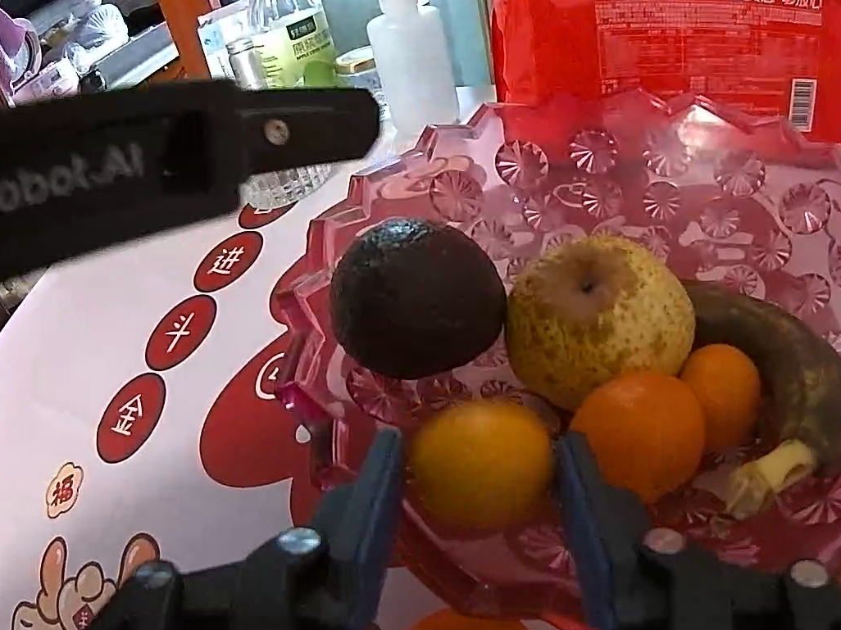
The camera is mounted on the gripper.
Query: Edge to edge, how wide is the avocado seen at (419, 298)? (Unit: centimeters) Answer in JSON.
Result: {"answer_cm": 6.0}
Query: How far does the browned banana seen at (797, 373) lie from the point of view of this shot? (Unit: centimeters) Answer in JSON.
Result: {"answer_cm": 14.0}
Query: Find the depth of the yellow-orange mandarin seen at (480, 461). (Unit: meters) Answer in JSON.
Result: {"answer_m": 0.105}
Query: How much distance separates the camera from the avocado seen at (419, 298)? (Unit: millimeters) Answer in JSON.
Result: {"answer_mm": 154}
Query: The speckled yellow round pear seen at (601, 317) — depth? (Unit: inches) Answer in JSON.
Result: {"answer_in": 6.3}
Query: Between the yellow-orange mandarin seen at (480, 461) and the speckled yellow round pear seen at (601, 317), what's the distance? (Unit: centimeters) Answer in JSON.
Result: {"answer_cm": 7.3}
